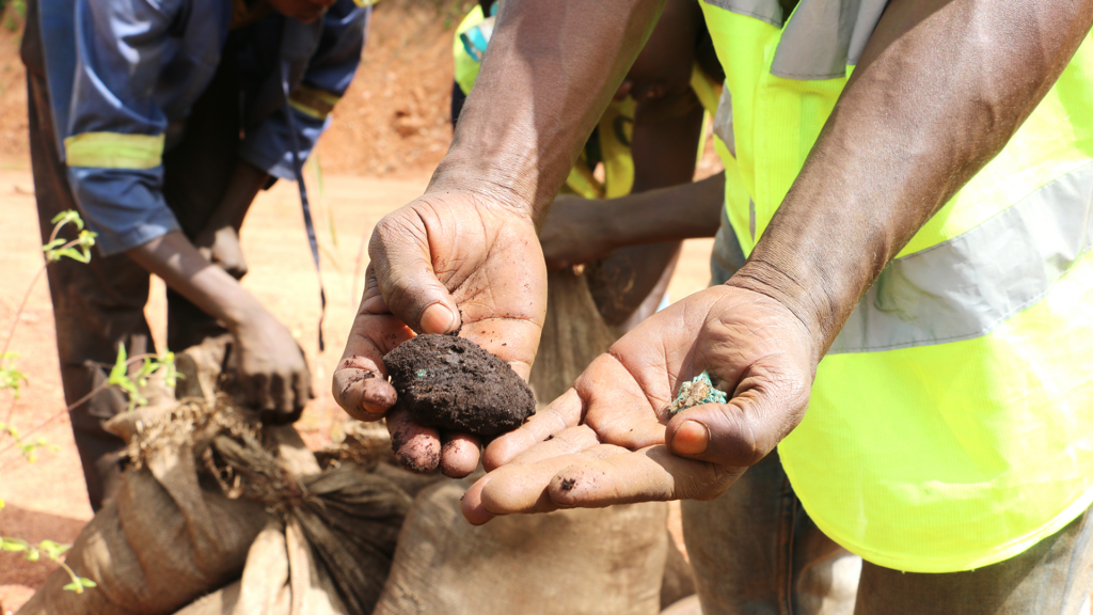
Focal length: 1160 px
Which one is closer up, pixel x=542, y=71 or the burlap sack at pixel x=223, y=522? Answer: Going with pixel x=542, y=71.
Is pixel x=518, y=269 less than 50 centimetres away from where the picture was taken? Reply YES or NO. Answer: NO.
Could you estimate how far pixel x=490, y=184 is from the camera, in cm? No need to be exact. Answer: Close to 114 centimetres.
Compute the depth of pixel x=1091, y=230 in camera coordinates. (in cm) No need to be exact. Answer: It's 102 centimetres away.
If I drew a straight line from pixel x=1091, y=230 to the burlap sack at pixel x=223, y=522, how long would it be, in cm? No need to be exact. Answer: 108 centimetres or so.
